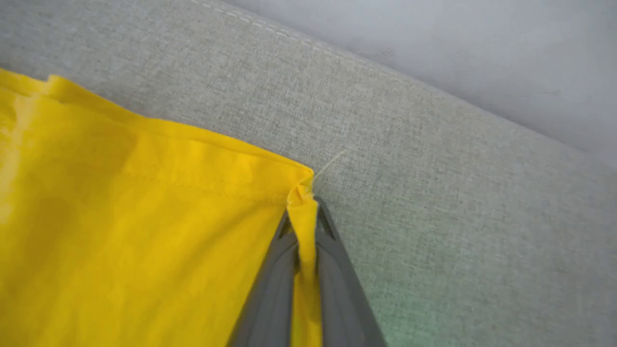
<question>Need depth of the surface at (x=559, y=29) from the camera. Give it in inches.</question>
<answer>6.1 in.</answer>
